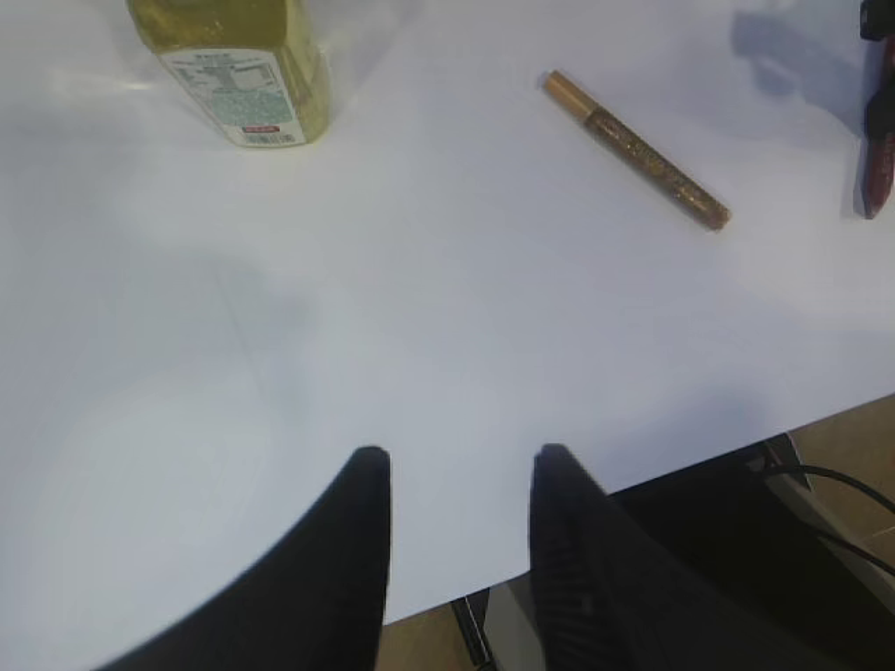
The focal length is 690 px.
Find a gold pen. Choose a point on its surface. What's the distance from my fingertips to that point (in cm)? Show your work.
Where the fingertips would meet: pixel (461, 493), depth ≈ 12.0 cm
Gold pen: pixel (595, 118), depth ≈ 38.5 cm
Ahead = object depth - fingertip depth = 38.5 - 12.0 = 26.5 cm
Right of the fingertips ≈ 8.0 cm
Down from the fingertips ≈ -14.0 cm
Total distance = sqrt(ahead^2 + right^2 + down^2) = sqrt(26.5^2 + 8.0^2 + (-14.0)^2) = 31.0 cm
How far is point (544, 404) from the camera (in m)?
0.391
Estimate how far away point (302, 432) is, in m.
0.385
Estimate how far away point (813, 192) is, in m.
0.404
